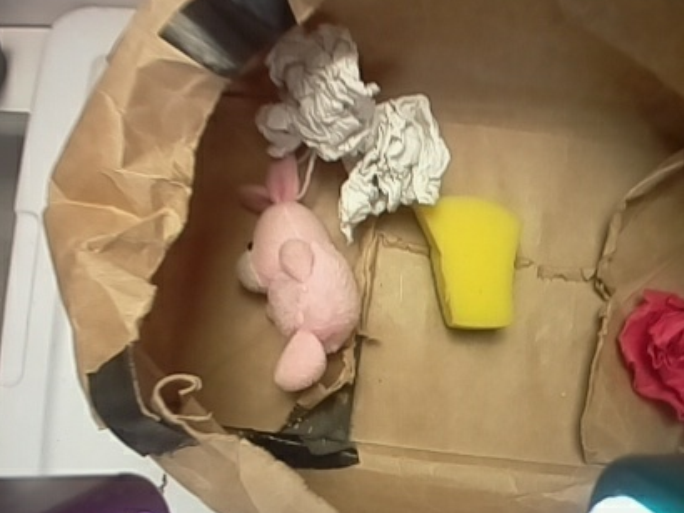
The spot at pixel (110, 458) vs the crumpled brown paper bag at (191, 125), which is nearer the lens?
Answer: The crumpled brown paper bag at (191, 125)
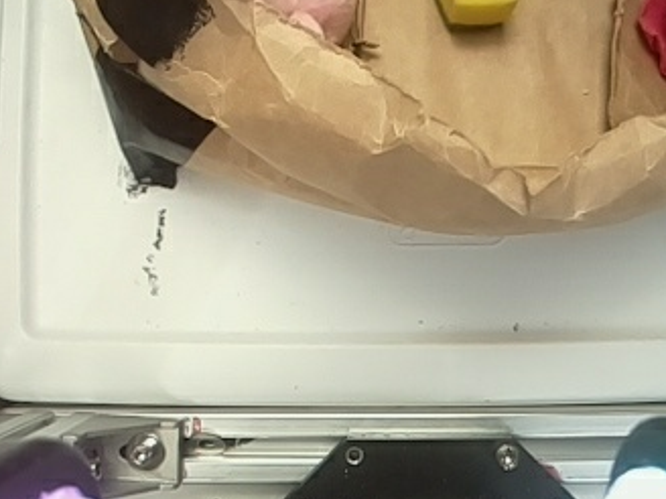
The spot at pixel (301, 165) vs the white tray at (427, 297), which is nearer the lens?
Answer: The spot at pixel (301, 165)
